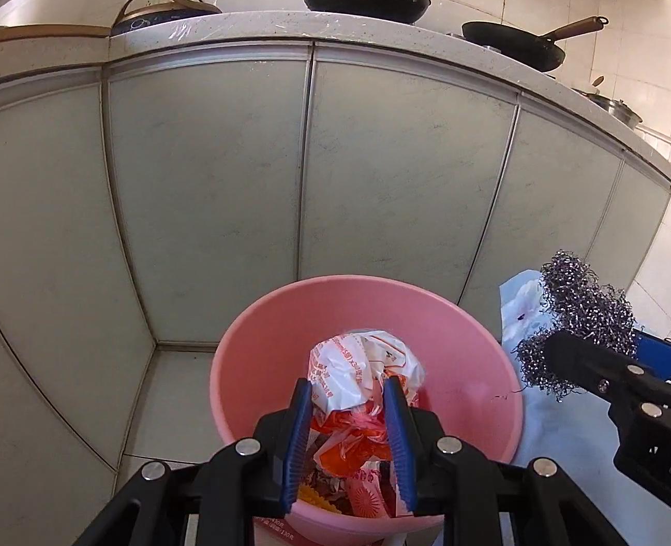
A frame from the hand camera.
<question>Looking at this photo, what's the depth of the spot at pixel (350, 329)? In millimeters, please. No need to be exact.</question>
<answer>315mm</answer>
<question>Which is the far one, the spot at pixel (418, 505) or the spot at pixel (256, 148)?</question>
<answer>the spot at pixel (256, 148)</answer>
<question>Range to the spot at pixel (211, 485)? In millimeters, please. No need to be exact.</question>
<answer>58mm</answer>
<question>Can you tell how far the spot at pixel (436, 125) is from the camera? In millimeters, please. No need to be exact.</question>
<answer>519mm</answer>
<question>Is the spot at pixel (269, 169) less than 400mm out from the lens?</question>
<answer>no</answer>
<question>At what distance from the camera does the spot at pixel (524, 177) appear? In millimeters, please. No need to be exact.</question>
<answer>582mm</answer>
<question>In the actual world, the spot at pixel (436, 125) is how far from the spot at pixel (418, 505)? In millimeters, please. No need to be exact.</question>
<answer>588mm</answer>
